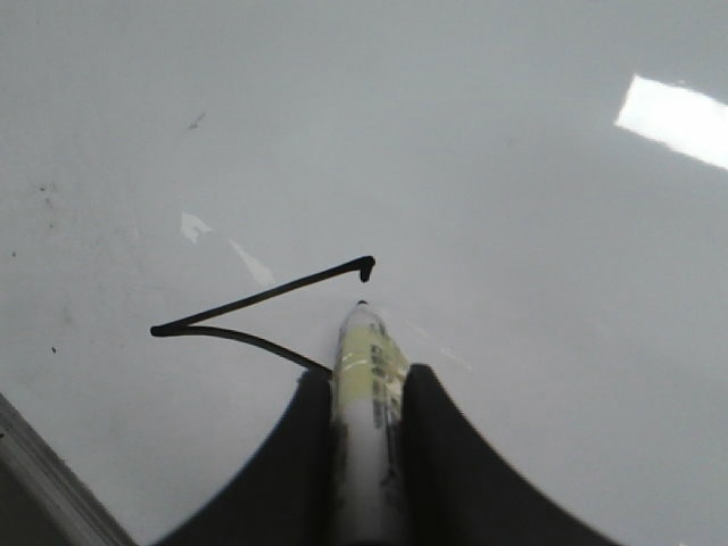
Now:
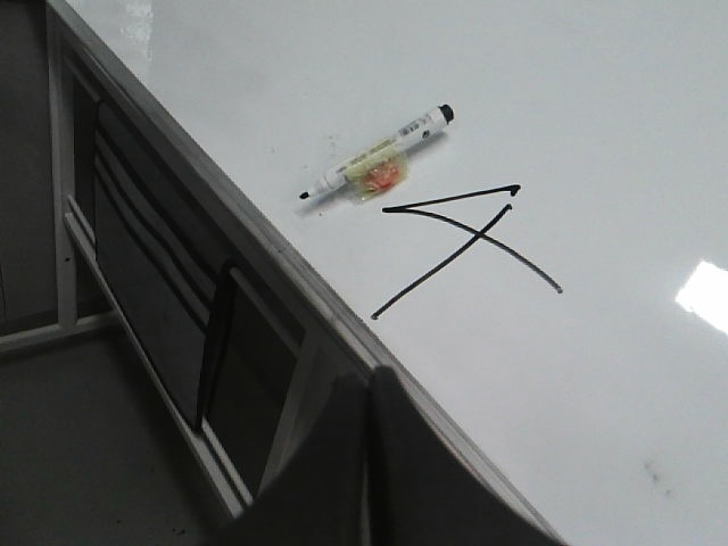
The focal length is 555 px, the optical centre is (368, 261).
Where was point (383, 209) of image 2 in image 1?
[153, 330]
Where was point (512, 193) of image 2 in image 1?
[363, 276]
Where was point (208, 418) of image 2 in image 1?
hidden
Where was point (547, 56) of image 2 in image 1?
out of view
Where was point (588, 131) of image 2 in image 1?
[477, 123]
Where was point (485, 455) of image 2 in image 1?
out of view
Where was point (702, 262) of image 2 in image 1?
out of view
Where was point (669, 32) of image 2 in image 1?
out of view
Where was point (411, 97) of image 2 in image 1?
[157, 88]
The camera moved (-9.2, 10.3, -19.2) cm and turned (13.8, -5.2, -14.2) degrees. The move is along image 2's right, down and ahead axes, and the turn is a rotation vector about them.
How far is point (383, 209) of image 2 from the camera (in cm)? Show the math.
Match in image 1: (153, 330)
Lens distortion: small
Corrected for the turn = (153, 330) rotated by (-13.8, 5.2, 14.2) degrees = (173, 415)
Disparity in x = 173 - 383 = -210 px
Pixels from centre = 173 - 368 = -195 px
Depth = (focal length · move right - pixels from centre · move ahead) / disparity = (555 · (-9.2) - (-195) · (-19.2)) / (-210) = (-5106 - 3744) / (-210) = -8850 / (-210) = 42.1 cm
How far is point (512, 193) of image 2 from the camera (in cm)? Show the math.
Match in image 1: (363, 276)
Lens distortion: small
Corrected for the turn = (363, 276) rotated by (-13.8, 5.2, 14.2) degrees = (393, 417)
Disparity in y = 417 - 193 = 224 px
Pixels from centre = 417 - 261 = 156 px
Depth = (focal length · move down - pixels from centre · move ahead) / disparity = (555 · 10.3 - 156 · (-19.2)) / 224 = (5716.5 - (-2995.2)) / 224 = 8711.7 / 224 = 38.9 cm
